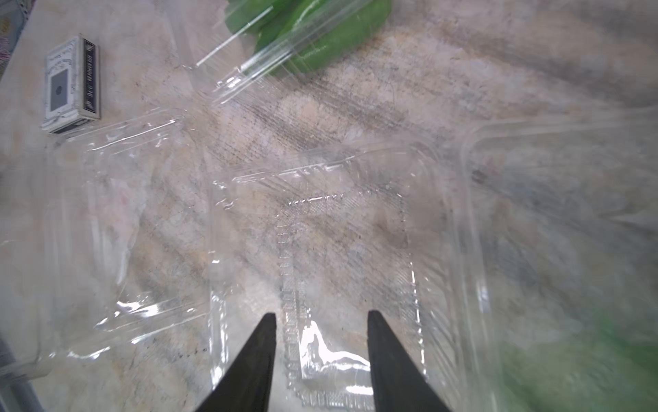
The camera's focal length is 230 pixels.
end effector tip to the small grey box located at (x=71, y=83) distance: 36.2 cm
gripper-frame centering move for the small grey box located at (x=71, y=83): left 28.0 cm, then up 7.9 cm
